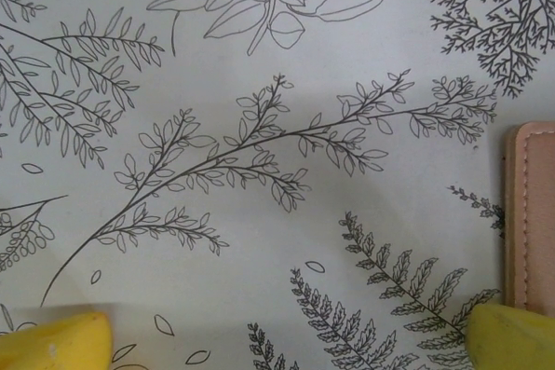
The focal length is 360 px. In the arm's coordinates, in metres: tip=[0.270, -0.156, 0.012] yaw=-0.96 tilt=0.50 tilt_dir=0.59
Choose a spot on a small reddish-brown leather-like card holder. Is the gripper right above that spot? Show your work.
Small reddish-brown leather-like card holder: pixel (542, 155)
Spot straight below the gripper: (290, 325)
Error right in the picture ≈ 0.066 m
Error up in the picture ≈ 0.043 m
Picture right, in the arm's axes = (cos(yaw), sin(yaw)) = (cos(-0.96), sin(-0.96)) = (0.574, -0.819)
Picture up, in the arm's axes = (-sin(yaw), cos(yaw)) = (0.819, 0.574)
Move = error right × picture right + error up × picture up = 0.066 × (0.574, -0.819) + 0.043 × (0.819, 0.574) = (0.073, -0.029) m
Goal = tip + move = (0.270, -0.156) + (0.073, -0.029) = (0.343, -0.185) m
Distance to move = √(0.073² + (-0.029)²) = 0.079 m
Lined up (within 0.02 m)? 0.079 ≥ 0.02, so no
